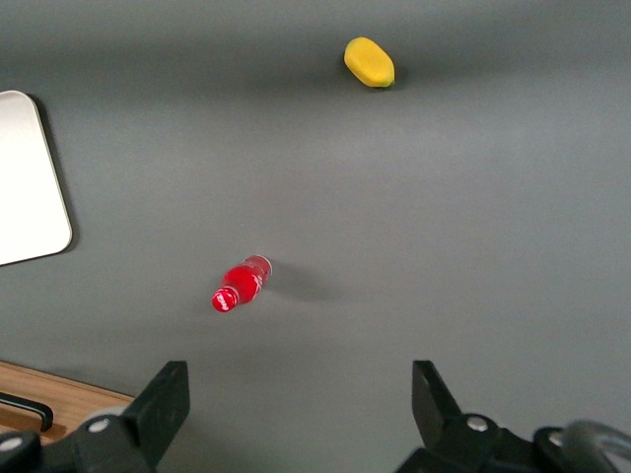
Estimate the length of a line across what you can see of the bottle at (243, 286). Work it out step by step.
Actual span ≈ 4.9 cm
Edges: (228, 271), (254, 297)
Apparent span = √((254 − 228)² + (297 − 271)²) = 37 px
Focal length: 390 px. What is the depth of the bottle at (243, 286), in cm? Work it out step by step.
Depth = focal length × actual span ÷ apparent span = 390 × 4.9 ÷ 37 = 51.6 cm
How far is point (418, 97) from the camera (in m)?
0.57
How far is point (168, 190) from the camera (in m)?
0.61
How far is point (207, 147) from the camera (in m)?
0.60
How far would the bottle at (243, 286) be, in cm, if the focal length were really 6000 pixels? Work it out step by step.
Depth = focal length × actual span ÷ apparent span = 6000 × 4.9 ÷ 37 = 794.6 cm
